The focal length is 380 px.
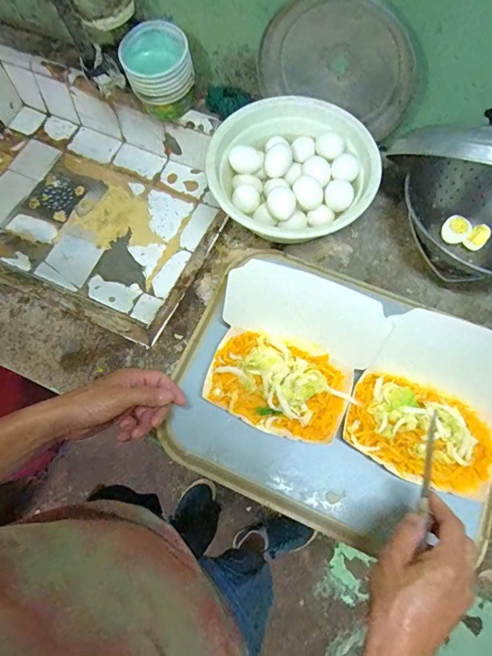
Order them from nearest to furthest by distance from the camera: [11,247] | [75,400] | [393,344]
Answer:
[75,400], [393,344], [11,247]

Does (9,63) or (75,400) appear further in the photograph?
(9,63)

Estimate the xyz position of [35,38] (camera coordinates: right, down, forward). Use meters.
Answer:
(-0.430, -0.591, 0.781)

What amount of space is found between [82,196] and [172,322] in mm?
399

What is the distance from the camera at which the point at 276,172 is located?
24.36 inches

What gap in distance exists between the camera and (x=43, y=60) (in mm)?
760

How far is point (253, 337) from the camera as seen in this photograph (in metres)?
0.52

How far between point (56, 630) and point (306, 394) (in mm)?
332

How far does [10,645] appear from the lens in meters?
0.21

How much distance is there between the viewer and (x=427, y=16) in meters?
0.49

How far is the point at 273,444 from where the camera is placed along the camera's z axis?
51.3 cm

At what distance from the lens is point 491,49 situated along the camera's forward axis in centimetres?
50.6

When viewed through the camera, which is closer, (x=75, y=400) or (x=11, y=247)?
(x=75, y=400)

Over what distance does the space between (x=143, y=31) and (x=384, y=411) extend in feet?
2.30

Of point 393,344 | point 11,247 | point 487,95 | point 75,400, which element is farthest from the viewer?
point 11,247

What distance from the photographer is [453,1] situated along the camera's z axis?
475 millimetres

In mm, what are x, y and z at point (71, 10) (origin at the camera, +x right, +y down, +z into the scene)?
(-246, -448, 539)

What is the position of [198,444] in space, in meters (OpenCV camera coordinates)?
(-0.064, 0.157, 0.515)

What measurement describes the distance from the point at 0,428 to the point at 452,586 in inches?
17.22

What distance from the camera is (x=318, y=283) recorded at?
457 millimetres

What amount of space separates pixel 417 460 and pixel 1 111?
40.14 inches

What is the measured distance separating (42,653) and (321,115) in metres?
0.70
